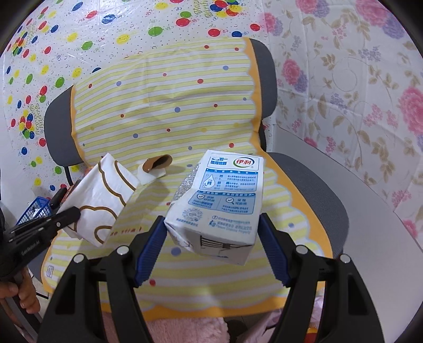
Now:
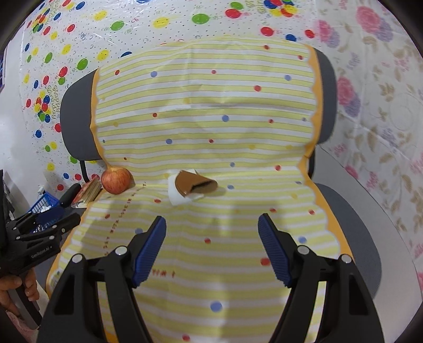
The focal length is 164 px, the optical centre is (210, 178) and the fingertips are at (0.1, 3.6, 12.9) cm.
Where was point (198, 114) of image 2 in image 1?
[155, 109]
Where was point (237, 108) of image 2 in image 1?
[186, 100]
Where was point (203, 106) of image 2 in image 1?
[158, 103]
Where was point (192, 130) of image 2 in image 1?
[152, 123]
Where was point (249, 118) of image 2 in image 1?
[197, 106]
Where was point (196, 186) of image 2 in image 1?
[157, 163]
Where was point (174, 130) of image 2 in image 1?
[138, 126]
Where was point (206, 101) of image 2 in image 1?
[161, 98]
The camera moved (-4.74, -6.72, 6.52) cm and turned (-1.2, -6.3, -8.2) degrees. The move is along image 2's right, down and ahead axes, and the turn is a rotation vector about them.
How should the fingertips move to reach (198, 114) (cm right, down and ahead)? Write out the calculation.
Same point in image 1: (155, 109)
Lens distortion: too large to triangulate
Depth ≈ 32.4 cm
Right of the camera ≈ -2.7 cm
Down from the camera ≈ -13.5 cm
Offset = (right, down, depth) − fingertips = (-2.7, -13.5, 32.4) − (0.1, 3.6, 12.9) = (-2.8, -17.1, 19.5) cm
Would the fingertips close on that exact spot? no
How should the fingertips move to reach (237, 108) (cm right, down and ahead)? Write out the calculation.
Same point in image 1: (186, 100)
Lens distortion: too large to triangulate
Depth ≈ 31.7 cm
Right of the camera ≈ 5.6 cm
Down from the camera ≈ -14.6 cm
Offset = (right, down, depth) − fingertips = (5.6, -14.6, 31.7) − (0.1, 3.6, 12.9) = (5.5, -18.2, 18.8) cm
Would the fingertips close on that exact spot? no
